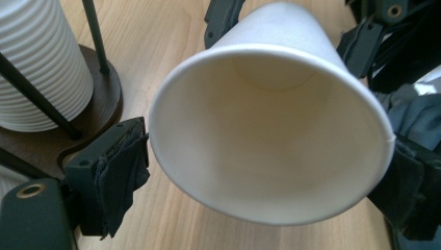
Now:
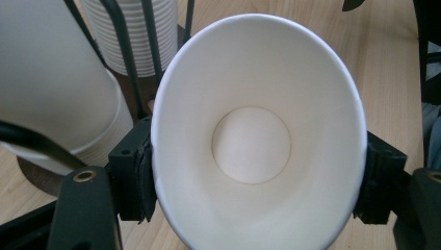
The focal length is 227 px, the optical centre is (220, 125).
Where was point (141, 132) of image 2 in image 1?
on the gripper
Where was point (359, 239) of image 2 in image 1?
out of view
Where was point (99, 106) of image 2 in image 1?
out of view
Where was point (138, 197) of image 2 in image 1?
on the gripper
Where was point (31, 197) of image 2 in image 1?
out of view
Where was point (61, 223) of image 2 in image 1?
on the gripper
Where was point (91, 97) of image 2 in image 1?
out of view
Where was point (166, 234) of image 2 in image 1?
out of view
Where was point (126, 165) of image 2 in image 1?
on the gripper
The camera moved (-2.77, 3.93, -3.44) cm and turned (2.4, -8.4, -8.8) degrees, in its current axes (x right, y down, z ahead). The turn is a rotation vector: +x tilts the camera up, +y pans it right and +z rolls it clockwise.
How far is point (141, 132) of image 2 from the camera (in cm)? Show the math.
Same point in image 1: it moves with the camera, so can't triangulate
Depth ≈ 7.8 cm
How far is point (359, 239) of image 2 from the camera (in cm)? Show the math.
Same point in image 1: out of view, so can't triangulate
Depth ≈ 20.3 cm
